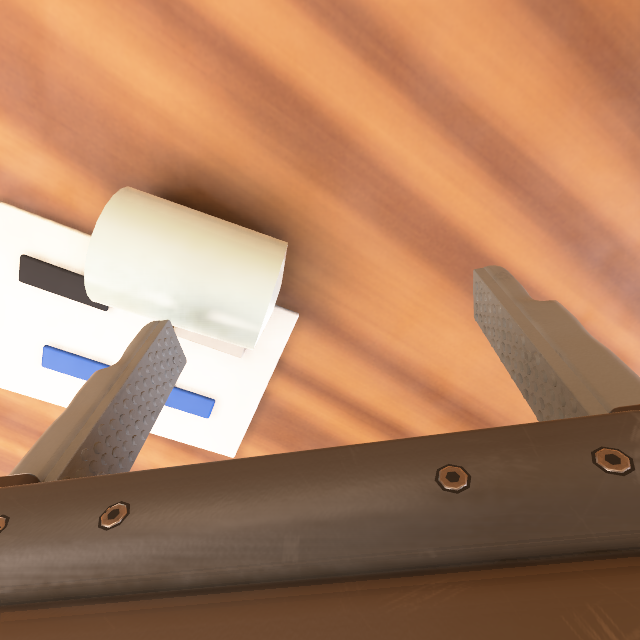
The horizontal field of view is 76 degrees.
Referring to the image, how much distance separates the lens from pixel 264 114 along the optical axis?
17.5 cm

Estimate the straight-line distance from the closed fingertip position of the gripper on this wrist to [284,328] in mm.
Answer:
74

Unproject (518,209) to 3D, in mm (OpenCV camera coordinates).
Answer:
(93, -52, 192)

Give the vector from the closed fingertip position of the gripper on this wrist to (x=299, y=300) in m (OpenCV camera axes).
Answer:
(-0.011, -0.010, 0.065)

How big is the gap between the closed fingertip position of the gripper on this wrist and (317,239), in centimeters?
6.2

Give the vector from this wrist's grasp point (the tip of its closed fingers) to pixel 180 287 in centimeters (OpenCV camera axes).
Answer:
(-5.4, -1.2, 0.6)

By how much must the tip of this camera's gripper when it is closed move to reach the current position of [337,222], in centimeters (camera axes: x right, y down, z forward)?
(0.8, -4.6, 4.4)

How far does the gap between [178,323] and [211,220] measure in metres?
0.045

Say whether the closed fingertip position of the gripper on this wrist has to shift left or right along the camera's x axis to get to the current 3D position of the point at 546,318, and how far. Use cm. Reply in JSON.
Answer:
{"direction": "right", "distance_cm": 5.9}

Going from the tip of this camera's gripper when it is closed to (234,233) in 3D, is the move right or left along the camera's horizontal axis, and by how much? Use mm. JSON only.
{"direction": "left", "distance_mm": 35}

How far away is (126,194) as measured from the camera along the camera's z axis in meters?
0.163

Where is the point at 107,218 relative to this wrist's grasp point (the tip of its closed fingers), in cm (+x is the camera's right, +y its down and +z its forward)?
(-8.0, -3.7, 0.1)

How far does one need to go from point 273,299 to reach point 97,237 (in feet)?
0.229

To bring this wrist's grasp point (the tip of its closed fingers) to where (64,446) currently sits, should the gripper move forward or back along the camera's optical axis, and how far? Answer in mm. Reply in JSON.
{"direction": "back", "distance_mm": 54}

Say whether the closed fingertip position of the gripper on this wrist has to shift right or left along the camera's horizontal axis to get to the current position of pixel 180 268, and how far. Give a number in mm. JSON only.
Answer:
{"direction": "left", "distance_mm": 54}

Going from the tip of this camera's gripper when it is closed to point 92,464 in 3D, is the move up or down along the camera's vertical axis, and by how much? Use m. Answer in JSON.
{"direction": "down", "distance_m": 0.036}

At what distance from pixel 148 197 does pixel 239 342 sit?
0.229 ft

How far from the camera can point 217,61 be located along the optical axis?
6.52 inches

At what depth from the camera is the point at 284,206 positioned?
0.194 m

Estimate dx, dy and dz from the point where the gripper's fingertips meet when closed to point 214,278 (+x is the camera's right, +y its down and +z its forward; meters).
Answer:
(-0.041, -0.015, 0.007)
